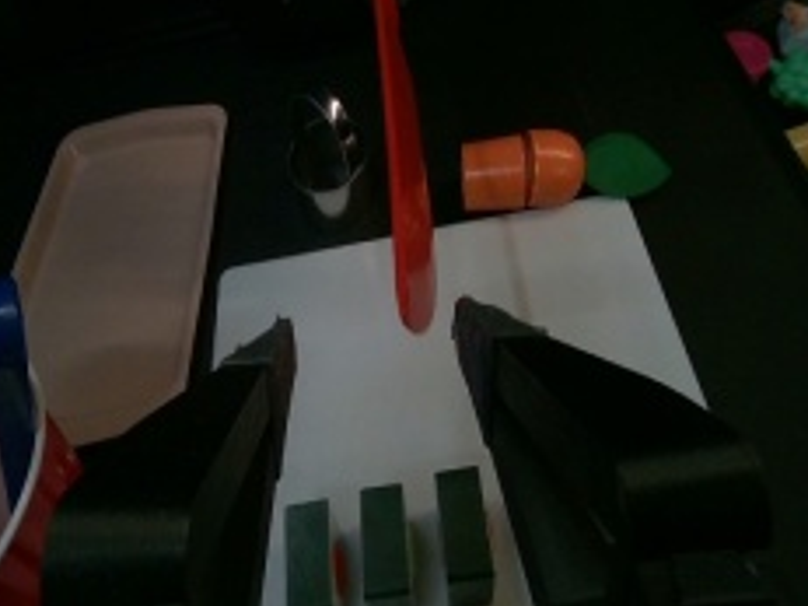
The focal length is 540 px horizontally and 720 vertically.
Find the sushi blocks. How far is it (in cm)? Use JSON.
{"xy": [365, 548], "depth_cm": 22.6}
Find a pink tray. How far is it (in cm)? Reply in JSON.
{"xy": [113, 232], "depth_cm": 39.2}
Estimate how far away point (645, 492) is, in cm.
7.1
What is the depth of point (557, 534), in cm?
10.7
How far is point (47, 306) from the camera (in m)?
0.369
